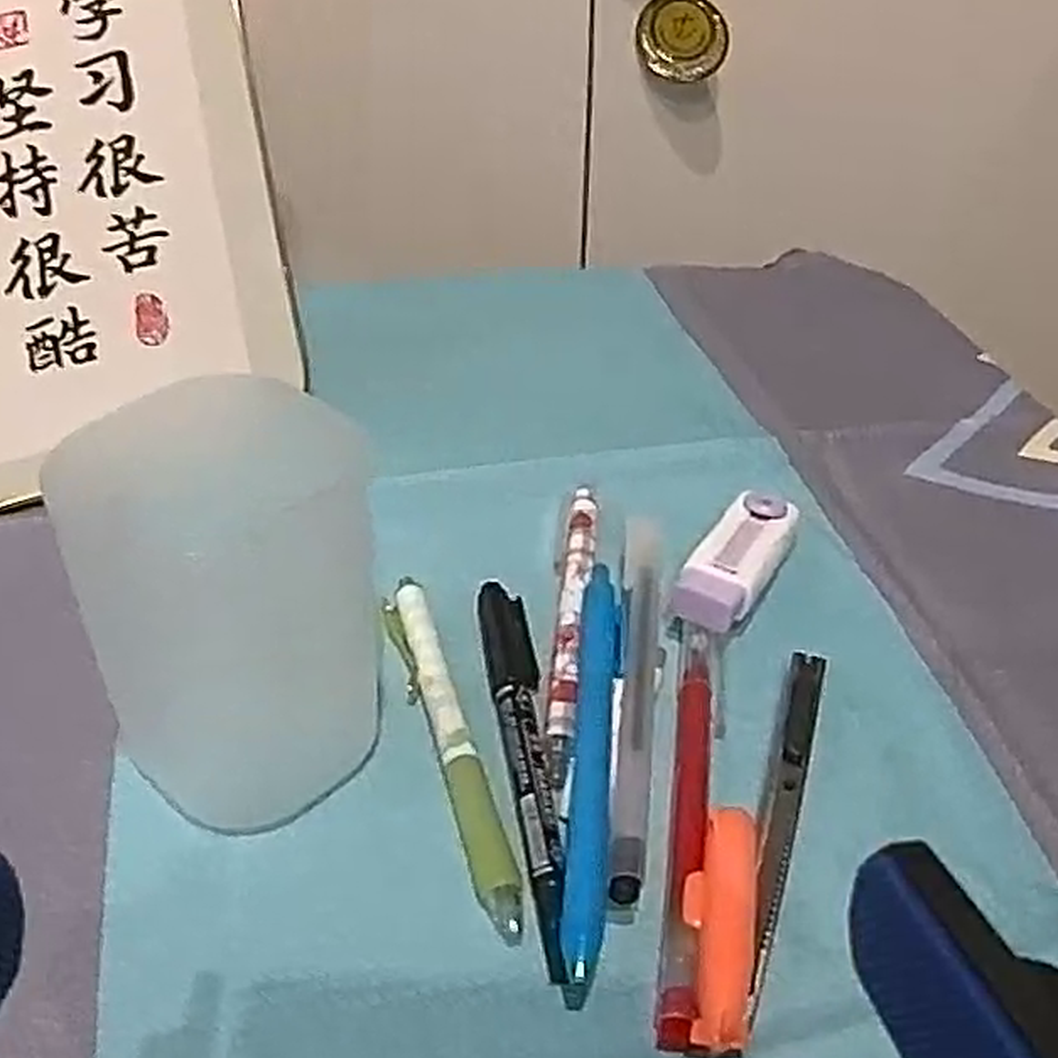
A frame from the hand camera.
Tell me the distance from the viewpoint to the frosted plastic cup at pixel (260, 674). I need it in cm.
23.3 cm
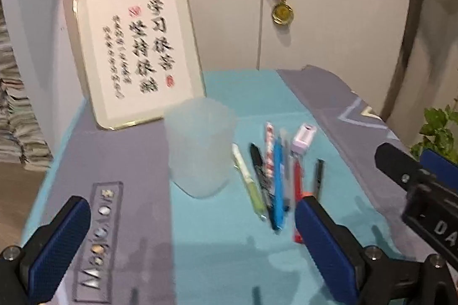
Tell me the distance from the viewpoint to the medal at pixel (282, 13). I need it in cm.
63.2 cm
